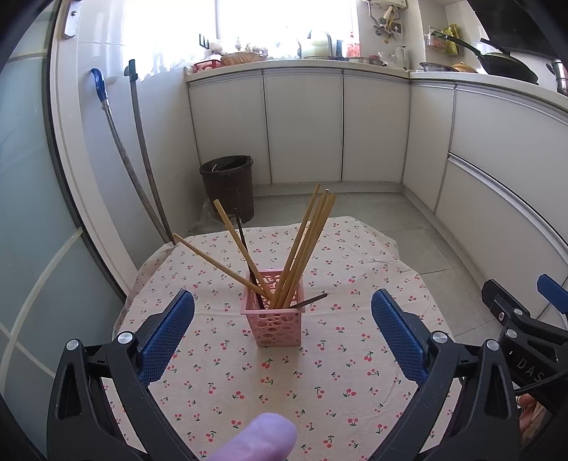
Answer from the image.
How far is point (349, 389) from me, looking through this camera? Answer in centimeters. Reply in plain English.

From the viewpoint of this photo, point (349, 389) is 23.3 centimeters away.

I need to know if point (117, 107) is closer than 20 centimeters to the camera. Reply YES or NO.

NO

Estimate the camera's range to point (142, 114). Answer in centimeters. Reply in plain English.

In this image, the depth of point (142, 114) is roughly 57.4 centimeters.

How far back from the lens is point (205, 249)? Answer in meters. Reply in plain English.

The depth of point (205, 249) is 0.503 meters.

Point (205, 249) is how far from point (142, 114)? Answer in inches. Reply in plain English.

The distance of point (142, 114) from point (205, 249) is about 22.2 inches.

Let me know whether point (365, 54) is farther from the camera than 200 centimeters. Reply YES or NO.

NO

